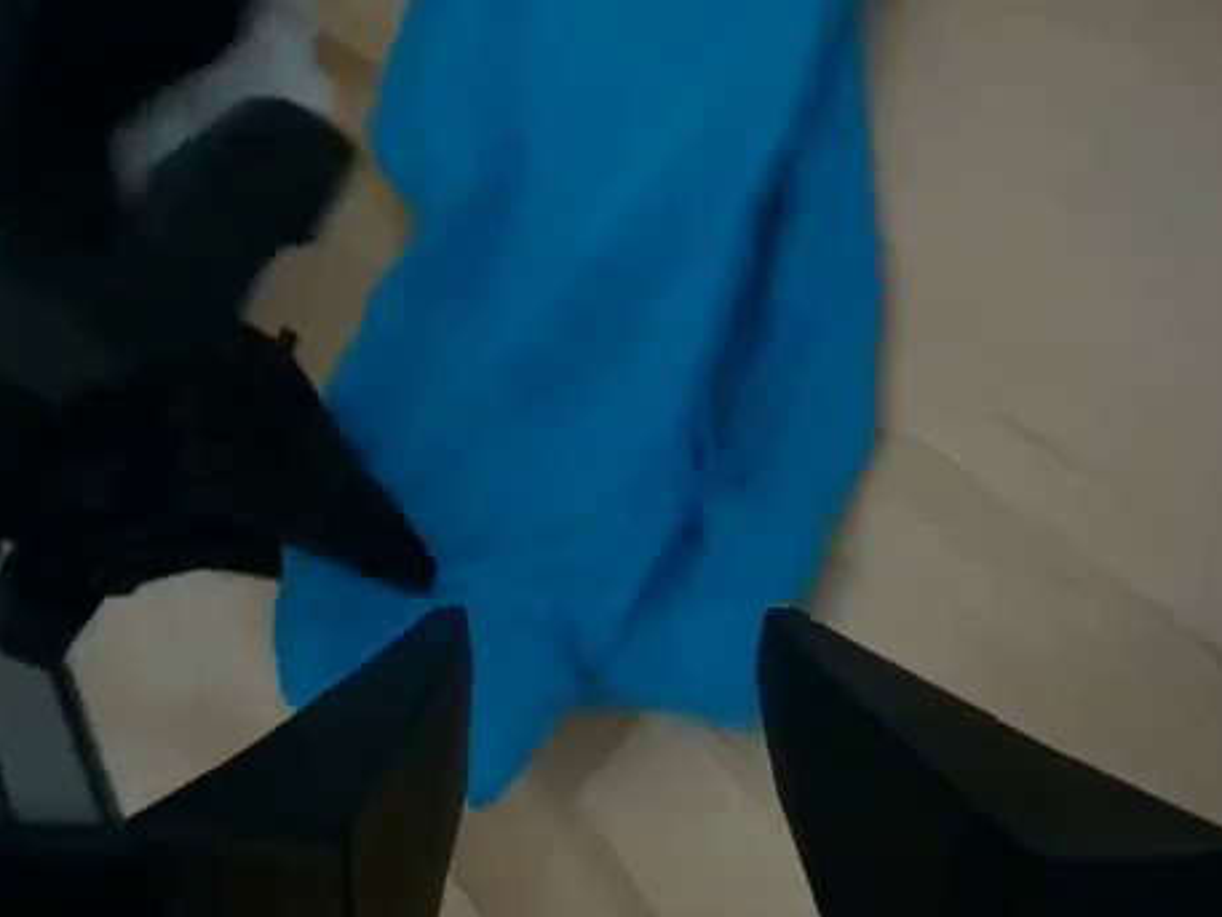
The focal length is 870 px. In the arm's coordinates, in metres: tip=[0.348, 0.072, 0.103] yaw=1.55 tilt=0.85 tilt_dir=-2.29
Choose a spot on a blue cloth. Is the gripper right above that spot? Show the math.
Blue cloth: at (605, 383)
Spot straight below the gripper: (920, 626)
Gap right in the image ≈ -0.077 m
Gap up in the image ≈ 0.066 m
Image right, in the arm's axes = (cos(yaw), sin(yaw)) = (cos(1.55), sin(1.55)) = (0.021, 1.000)
Image up, in the arm's axes = (-sin(yaw), cos(yaw)) = (-1.000, 0.021)
Move = gap right * image right + gap up * image up = -0.077 * (0.021, 1.000) + 0.066 * (-1.000, 0.021) = (-0.068, -0.076) m
New position = tip + move = (0.348, 0.072) + (-0.068, -0.076) = (0.280, -0.004) m
Distance to move = sqrt((-0.068)^2 + (-0.076)^2) = 0.102 m
Lined up (within 0.02 m)? 0.102 >= 0.02, so no
